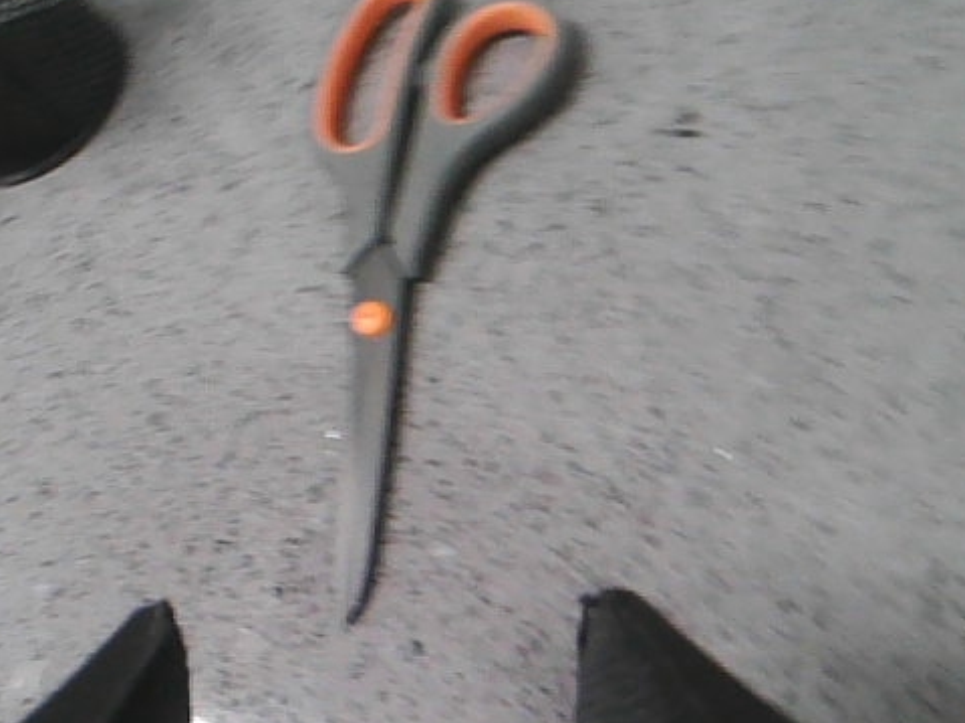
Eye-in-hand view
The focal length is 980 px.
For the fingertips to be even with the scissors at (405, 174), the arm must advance 0.193 m.
